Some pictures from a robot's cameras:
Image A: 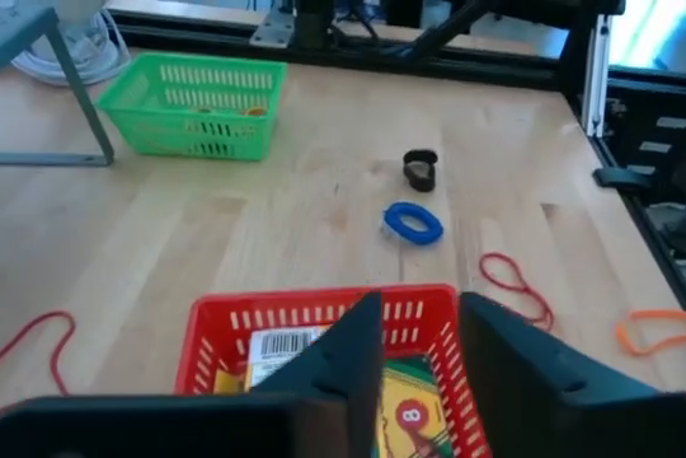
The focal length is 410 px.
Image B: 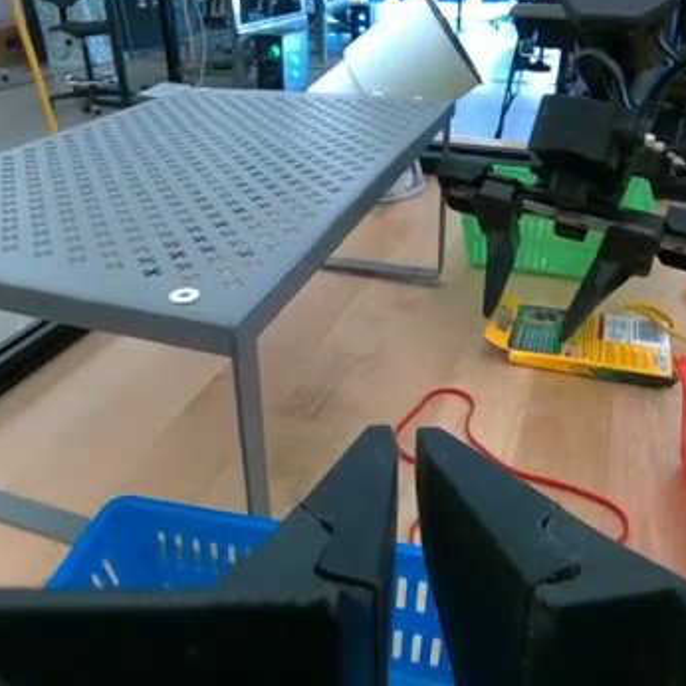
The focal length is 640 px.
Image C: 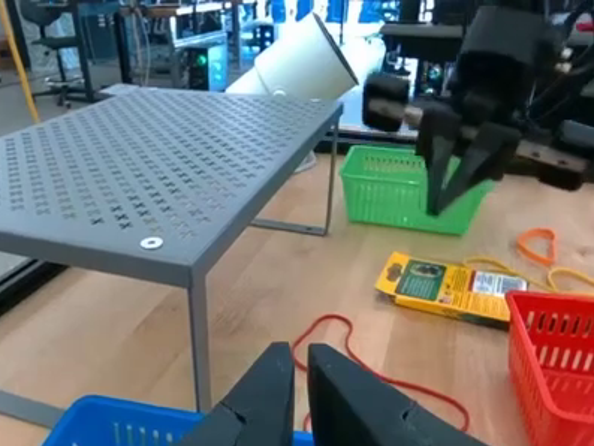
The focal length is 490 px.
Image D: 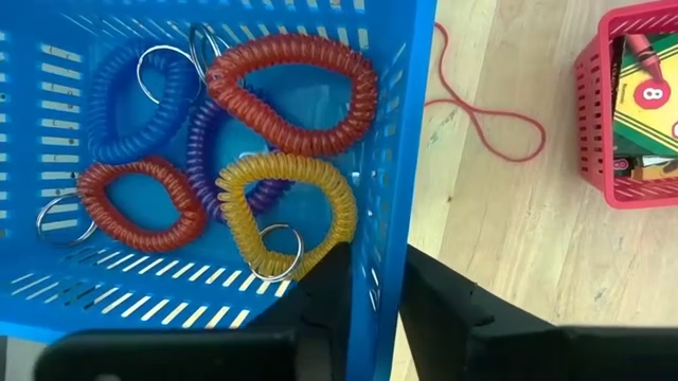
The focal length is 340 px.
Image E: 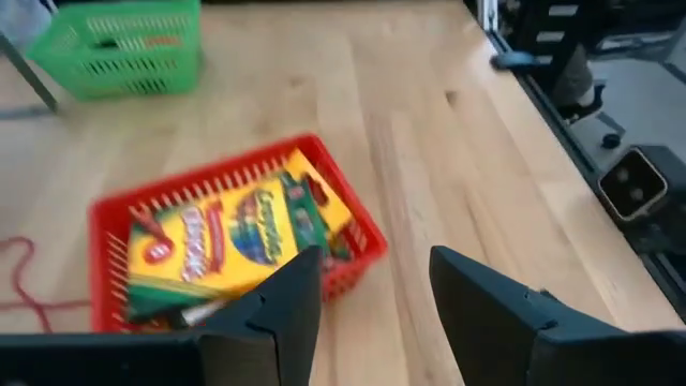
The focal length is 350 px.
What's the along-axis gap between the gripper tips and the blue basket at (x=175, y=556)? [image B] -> 9.7 centimetres
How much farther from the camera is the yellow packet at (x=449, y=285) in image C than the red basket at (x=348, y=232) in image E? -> 18.2 centimetres
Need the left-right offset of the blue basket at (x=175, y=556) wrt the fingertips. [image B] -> Left by 7.4 centimetres
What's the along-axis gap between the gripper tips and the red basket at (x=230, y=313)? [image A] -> 10.8 centimetres
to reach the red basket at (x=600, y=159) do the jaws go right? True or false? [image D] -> True
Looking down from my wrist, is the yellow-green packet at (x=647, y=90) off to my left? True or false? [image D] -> False
